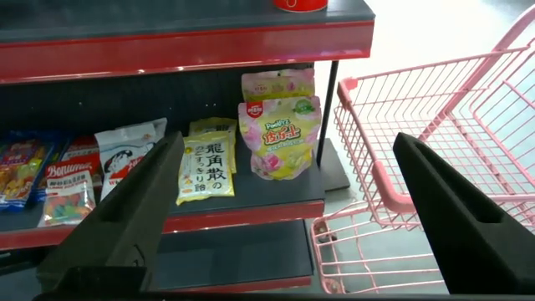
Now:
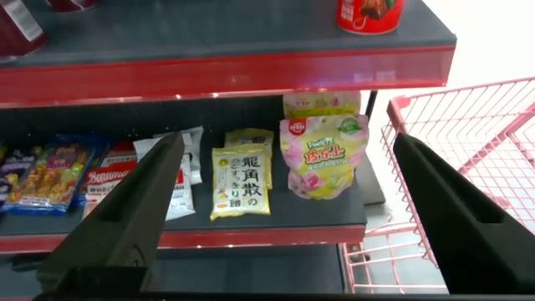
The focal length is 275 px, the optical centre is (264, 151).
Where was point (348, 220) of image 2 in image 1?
[308, 197]
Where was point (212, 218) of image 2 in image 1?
[178, 203]
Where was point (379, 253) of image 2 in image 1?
[344, 233]
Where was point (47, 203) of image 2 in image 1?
[2, 200]
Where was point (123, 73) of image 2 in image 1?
[71, 50]
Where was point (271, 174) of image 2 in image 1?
[234, 159]
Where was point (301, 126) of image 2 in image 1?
[258, 109]
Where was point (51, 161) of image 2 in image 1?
[5, 158]
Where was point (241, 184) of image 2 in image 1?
[205, 169]
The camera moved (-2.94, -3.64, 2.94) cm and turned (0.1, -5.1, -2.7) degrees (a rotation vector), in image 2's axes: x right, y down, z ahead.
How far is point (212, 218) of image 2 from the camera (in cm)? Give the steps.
In image 1: (178, 203)
Lens distortion: small
Without the rotation = (178, 203) rotated by (-0.1, 5.1, 2.7) degrees = (202, 199)
Parallax in y = 199 - 218 = -19 px
Pixels from centre = 199 - 151 = 48 px
Depth = (focal length × move down - pixels from centre × move ahead) / parallax = (275 × (-3.64) - 48 × 2.94) / (-19) = (-1001 - 141.12) / (-19) = -1142.12 / (-19) = 60.1 cm
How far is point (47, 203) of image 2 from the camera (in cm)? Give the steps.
In image 1: (2, 200)
Lens distortion: small
Without the rotation = (2, 200) rotated by (-0.1, 5.1, 2.7) degrees = (43, 186)
Parallax in y = 186 - 203 = -17 px
Pixels from centre = 186 - 151 = 35 px
Depth = (focal length × move down - pixels from centre × move ahead) / parallax = (275 × (-3.64) - 35 × 2.94) / (-17) = (-1001 - 102.9) / (-17) = -1103.9 / (-17) = 64.9 cm
